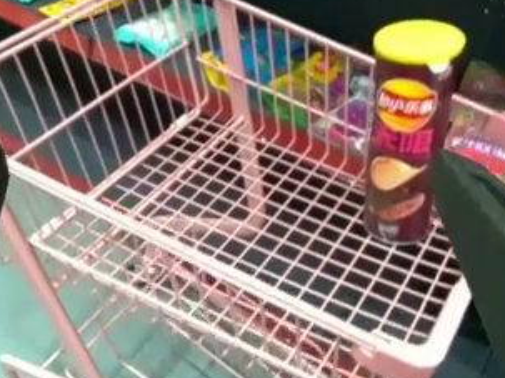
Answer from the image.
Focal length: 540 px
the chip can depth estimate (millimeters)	455
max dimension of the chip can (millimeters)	206
